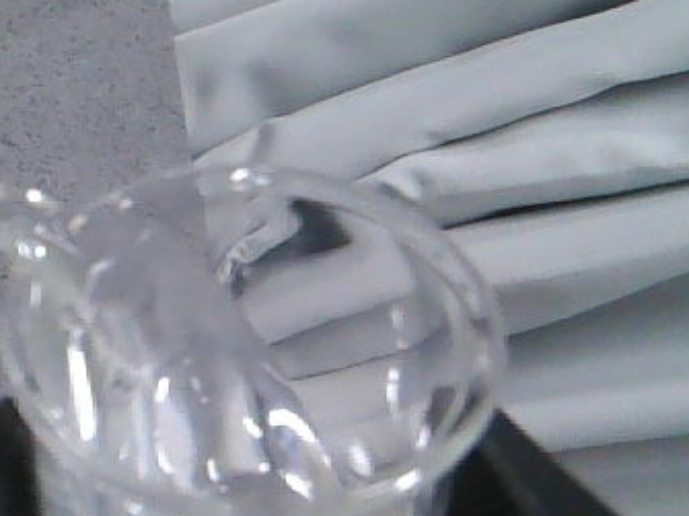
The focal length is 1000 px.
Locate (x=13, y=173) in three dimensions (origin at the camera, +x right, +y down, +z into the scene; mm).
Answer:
(-150, -38, 444)

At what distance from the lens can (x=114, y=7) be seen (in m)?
0.555

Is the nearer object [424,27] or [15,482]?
[15,482]

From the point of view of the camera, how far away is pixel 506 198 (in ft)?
1.762

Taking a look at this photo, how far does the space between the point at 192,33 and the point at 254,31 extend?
46 mm

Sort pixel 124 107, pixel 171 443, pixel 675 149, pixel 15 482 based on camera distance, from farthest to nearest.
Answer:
1. pixel 124 107
2. pixel 675 149
3. pixel 171 443
4. pixel 15 482

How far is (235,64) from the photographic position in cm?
60.6

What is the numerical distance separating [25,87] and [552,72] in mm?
264

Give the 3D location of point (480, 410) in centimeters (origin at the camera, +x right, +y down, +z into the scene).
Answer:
(1.4, 1.6, 11.0)

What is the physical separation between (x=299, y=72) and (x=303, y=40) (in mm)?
21

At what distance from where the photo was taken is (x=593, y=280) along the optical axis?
52.5 centimetres

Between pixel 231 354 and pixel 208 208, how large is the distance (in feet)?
0.266

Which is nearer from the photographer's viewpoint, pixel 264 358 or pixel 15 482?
pixel 15 482

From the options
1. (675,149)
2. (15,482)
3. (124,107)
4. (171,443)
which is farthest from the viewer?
(124,107)

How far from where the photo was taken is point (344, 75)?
597mm

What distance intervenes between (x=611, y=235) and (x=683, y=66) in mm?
90

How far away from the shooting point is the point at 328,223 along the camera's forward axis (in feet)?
0.721

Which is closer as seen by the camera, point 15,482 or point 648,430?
point 15,482

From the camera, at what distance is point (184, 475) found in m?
0.119

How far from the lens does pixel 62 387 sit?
10.8 cm

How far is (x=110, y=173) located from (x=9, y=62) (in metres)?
0.091

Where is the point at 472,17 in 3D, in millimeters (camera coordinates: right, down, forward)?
(71, -135, 568)

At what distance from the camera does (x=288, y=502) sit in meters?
0.123
